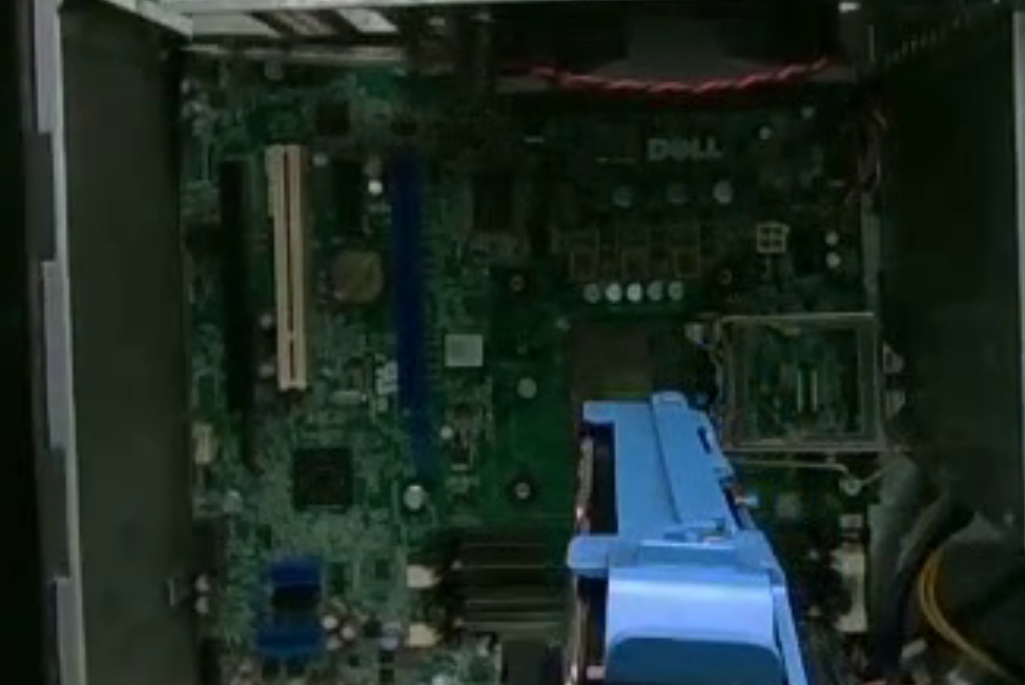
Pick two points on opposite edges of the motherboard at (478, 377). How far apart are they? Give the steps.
Actual size: about 24.6 cm
Opposite edges: (195, 386), (885, 365)
Size in the image = sqrt((885 - 195)^2 + (386 - 365)^2) = 690 px
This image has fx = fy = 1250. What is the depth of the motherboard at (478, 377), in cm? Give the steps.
Distance = focal length * actual size / size in the image = 1250 * 24.6 / 690 = 44.6 cm
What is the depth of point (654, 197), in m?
0.450
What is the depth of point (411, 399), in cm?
44.7
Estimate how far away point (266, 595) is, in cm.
45.1
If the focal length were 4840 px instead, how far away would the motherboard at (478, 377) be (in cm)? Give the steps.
Distance = focal length * actual size / size in the image = 4840 * 24.6 / 690 = 172.6 cm
